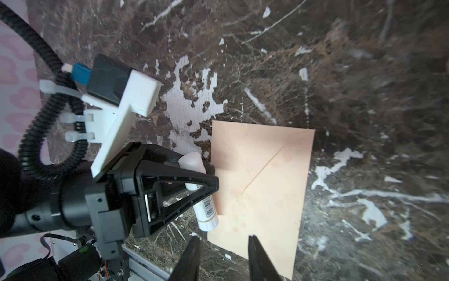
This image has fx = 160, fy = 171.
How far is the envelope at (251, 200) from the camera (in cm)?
19.1
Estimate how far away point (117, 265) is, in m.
0.33
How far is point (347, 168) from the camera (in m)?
0.14
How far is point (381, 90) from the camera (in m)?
0.13
